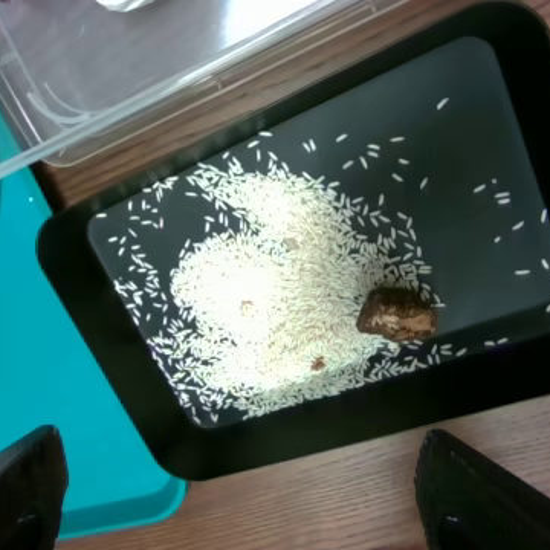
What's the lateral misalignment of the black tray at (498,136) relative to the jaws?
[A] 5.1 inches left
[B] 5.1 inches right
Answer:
B
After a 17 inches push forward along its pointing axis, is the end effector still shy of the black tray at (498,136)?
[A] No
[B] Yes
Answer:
A
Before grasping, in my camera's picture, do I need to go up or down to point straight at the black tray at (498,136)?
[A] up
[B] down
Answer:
A
